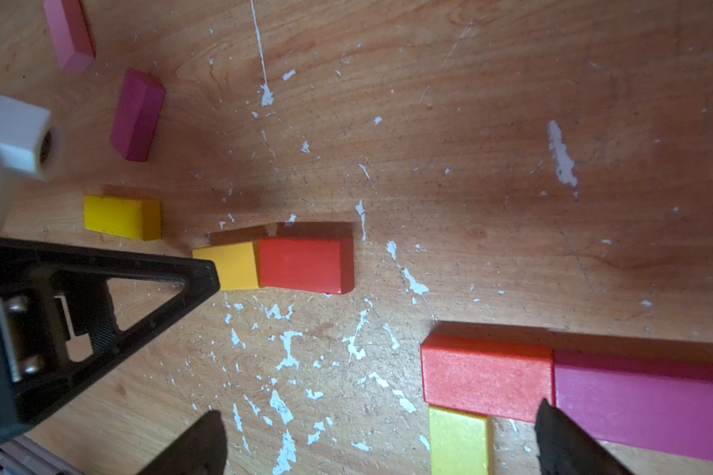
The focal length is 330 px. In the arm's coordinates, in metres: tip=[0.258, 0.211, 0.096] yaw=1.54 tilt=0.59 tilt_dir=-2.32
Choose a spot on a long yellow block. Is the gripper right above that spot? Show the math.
Long yellow block: pixel (460, 432)
Where the gripper would land: (451, 340)
Error right in the image ~ 0.006 m
Error up in the image ~ -0.042 m
Image right, in the arm's axes = (cos(yaw), sin(yaw)) = (cos(1.54), sin(1.54)) = (0.031, 1.000)
Image up, in the arm's axes = (-sin(yaw), cos(yaw)) = (-1.000, 0.031)
Move = error right * image right + error up * image up = 0.006 * (0.031, 1.000) + (-0.042) * (-1.000, 0.031) = (0.042, 0.005) m
Target = tip + move = (0.258, 0.211) + (0.042, 0.005) = (0.300, 0.216) m
Length of the move = sqrt(0.042**2 + 0.005**2) = 0.042 m
Lined up (within 0.02 m)? 0.042 >= 0.02, so no
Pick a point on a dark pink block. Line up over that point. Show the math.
Dark pink block: pixel (676, 408)
Where the gripper would land: (451, 340)
Error right in the image ~ 0.085 m
Error up in the image ~ -0.008 m
Image right, in the arm's axes = (cos(yaw), sin(yaw)) = (cos(1.54), sin(1.54)) = (0.031, 1.000)
Image up, in the arm's axes = (-sin(yaw), cos(yaw)) = (-1.000, 0.031)
Move = error right * image right + error up * image up = 0.085 * (0.031, 1.000) + (-0.008) * (-1.000, 0.031) = (0.011, 0.085) m
Target = tip + move = (0.258, 0.211) + (0.011, 0.085) = (0.269, 0.296) m
Length of the move = sqrt(0.011**2 + 0.085**2) = 0.086 m
Lined up before moving (within 0.02 m)? 0.086 >= 0.02, so no
